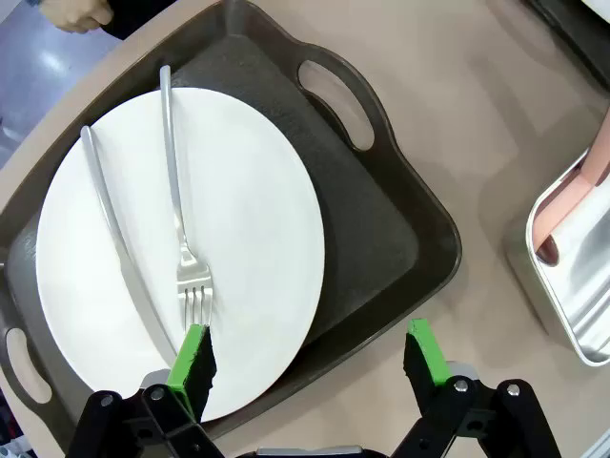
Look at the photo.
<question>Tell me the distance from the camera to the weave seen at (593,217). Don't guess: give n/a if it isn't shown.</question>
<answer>n/a</answer>
